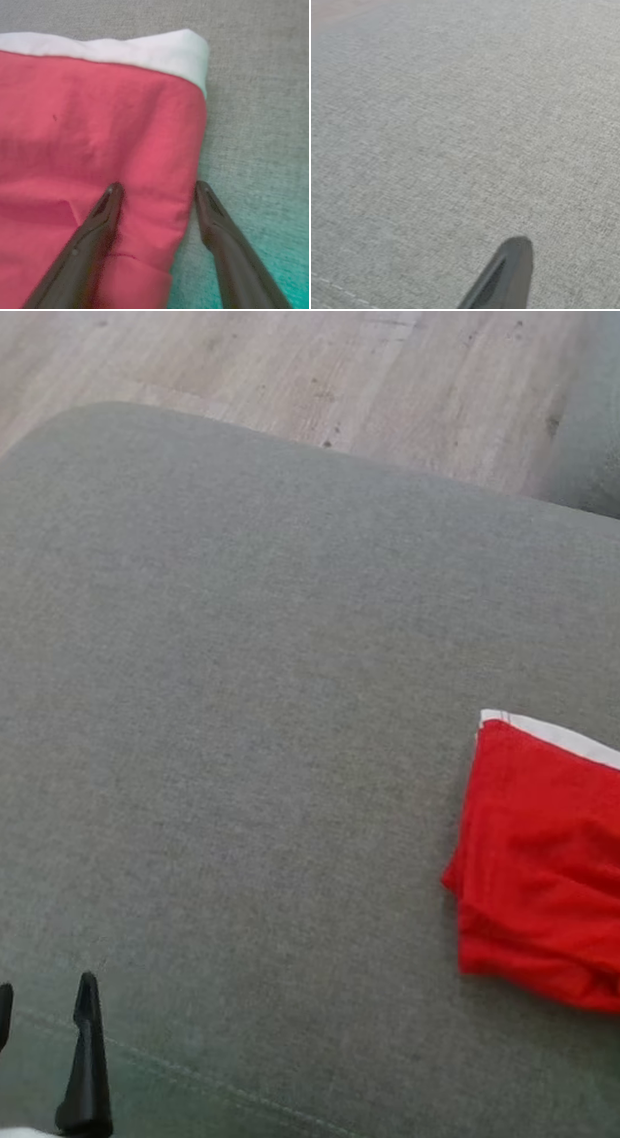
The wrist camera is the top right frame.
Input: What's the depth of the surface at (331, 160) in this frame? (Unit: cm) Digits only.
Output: 24.6
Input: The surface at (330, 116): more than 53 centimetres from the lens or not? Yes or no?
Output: no
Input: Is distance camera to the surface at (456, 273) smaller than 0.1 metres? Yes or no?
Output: no
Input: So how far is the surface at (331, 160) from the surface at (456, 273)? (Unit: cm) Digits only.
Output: 8.7
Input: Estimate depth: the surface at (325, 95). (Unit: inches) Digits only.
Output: 11.2
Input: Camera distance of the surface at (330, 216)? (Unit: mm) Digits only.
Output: 224
